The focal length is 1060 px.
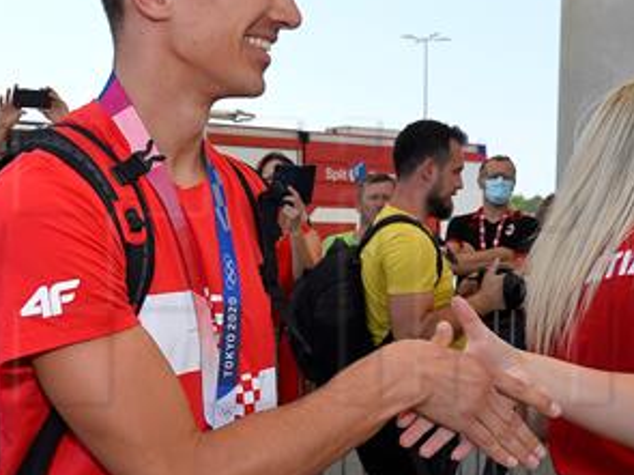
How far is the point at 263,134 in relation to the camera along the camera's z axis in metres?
23.3

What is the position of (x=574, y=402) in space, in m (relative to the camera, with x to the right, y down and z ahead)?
(0.52, 0.34, 2.23)

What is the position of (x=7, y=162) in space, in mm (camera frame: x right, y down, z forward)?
(-529, -129, 1764)

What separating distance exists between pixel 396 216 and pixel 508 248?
3.72m

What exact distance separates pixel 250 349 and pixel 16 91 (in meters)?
3.44

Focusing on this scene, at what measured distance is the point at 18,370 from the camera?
165 cm

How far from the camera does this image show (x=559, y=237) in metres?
2.82

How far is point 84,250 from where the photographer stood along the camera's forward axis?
1.59 meters

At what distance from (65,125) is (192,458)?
63cm

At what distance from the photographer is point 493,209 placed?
8.32m

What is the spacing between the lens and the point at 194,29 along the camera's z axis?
1876mm

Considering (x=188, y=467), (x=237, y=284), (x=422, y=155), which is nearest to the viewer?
(x=188, y=467)

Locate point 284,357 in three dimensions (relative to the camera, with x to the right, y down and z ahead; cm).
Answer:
(-13, 45, 397)

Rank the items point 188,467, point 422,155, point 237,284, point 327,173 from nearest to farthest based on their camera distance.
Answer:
1. point 188,467
2. point 237,284
3. point 422,155
4. point 327,173

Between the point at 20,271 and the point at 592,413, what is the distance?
1.24m

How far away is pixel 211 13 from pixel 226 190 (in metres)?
0.37

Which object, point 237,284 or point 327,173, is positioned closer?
point 237,284

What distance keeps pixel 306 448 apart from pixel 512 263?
629 centimetres

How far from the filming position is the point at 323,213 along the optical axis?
23711 millimetres

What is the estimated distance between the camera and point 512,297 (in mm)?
4933

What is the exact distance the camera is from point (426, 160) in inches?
195

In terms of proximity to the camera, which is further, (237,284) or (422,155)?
(422,155)
